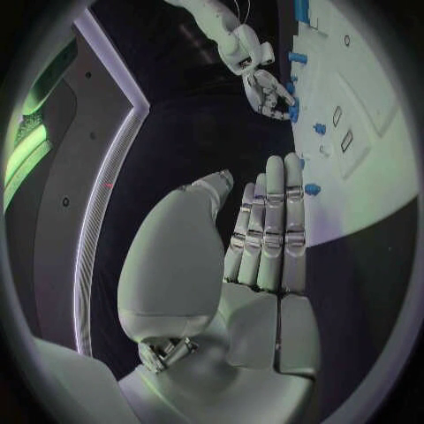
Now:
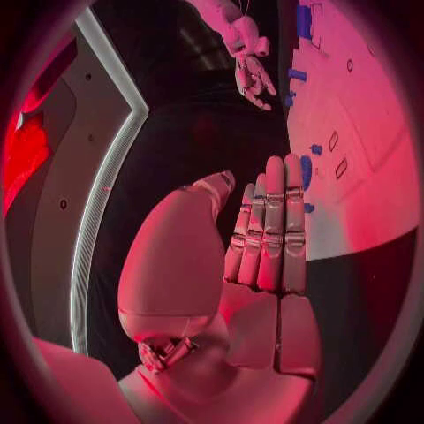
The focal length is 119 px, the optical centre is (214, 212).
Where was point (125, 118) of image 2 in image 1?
[126, 115]
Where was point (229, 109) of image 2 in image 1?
[230, 102]
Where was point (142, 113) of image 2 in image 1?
[143, 109]
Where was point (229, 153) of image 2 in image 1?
[231, 145]
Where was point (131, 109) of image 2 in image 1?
[132, 106]
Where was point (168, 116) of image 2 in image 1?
[169, 111]
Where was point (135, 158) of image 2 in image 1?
[137, 154]
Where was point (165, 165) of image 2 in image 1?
[167, 159]
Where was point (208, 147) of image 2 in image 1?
[210, 139]
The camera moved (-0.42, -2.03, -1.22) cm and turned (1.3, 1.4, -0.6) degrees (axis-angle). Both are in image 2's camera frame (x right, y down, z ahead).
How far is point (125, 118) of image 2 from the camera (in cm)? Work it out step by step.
Same point in image 1: (126, 115)
Lens distortion: too large to triangulate
Estimated depth ≈ 115.0 cm
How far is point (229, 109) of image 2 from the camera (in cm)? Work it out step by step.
Same point in image 1: (230, 102)
Lens distortion: too large to triangulate
Estimated depth ≈ 92.0 cm
